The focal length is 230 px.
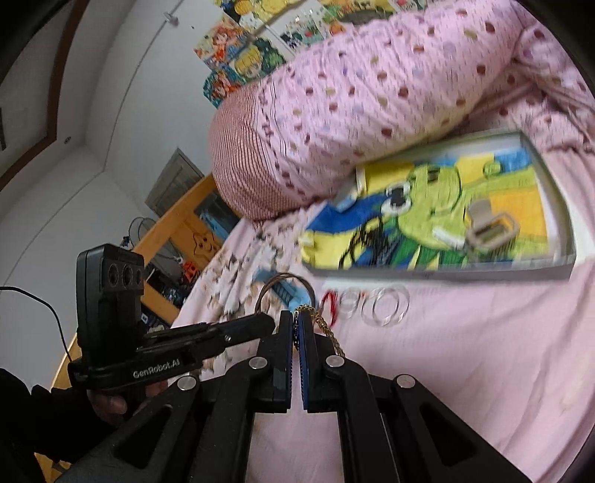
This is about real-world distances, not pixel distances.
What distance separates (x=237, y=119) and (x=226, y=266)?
38.7 cm

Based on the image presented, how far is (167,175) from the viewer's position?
1.542 metres

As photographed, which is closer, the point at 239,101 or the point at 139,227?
the point at 239,101

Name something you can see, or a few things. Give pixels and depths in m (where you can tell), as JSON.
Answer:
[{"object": "red bangle", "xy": [329, 301]}, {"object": "black cord", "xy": [367, 242]}, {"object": "gold chain", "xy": [323, 323]}, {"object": "beige clip", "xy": [490, 226]}, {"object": "tray", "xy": [446, 276], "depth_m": 0.182}]

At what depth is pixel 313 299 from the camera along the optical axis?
0.304 meters

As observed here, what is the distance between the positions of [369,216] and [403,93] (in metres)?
0.210

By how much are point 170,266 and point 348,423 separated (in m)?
2.335

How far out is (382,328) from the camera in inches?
8.40

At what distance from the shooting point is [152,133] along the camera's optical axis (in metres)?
1.283

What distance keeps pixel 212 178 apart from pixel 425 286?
0.719m

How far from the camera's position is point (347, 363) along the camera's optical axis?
79 mm

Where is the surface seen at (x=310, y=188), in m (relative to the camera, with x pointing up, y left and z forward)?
(0.141, -0.034, 0.443)

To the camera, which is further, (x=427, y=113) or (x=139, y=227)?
(x=139, y=227)

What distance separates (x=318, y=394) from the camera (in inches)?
2.74

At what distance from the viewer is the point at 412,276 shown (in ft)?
0.698

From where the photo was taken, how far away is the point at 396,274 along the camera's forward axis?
225 mm

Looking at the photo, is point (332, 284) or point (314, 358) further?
point (332, 284)

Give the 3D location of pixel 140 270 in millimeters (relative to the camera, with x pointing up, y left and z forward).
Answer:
(-11, 148, 185)
